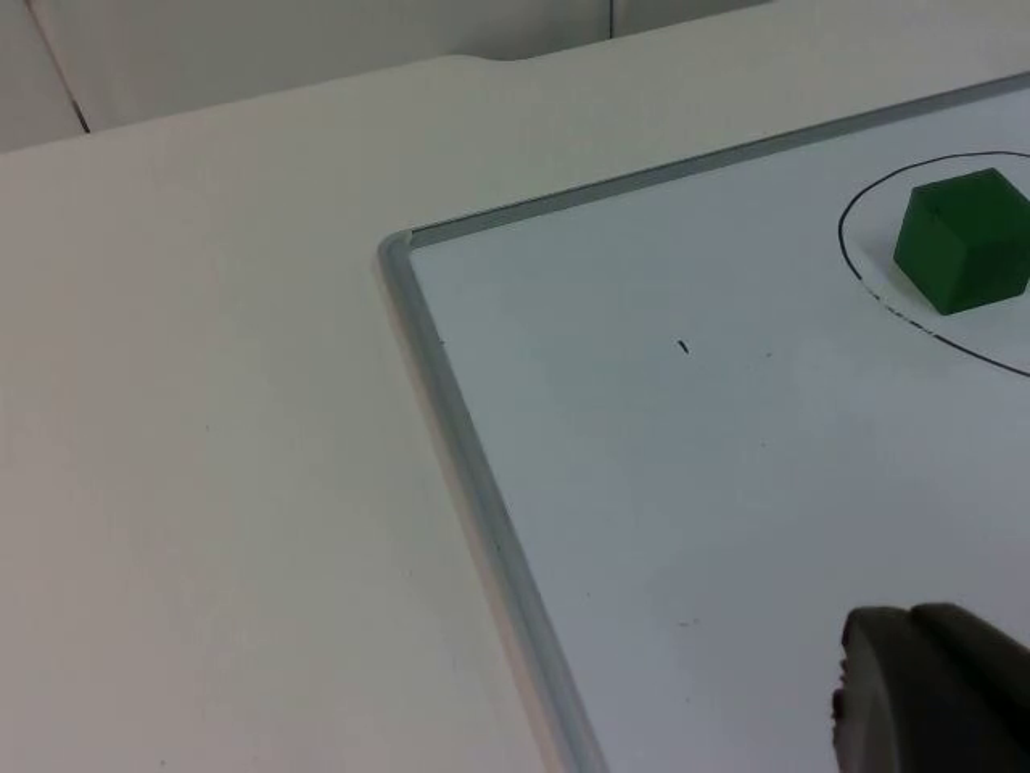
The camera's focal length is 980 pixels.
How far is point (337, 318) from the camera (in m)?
0.556
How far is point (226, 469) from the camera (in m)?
0.487
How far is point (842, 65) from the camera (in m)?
0.700
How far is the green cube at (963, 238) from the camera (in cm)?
51.3
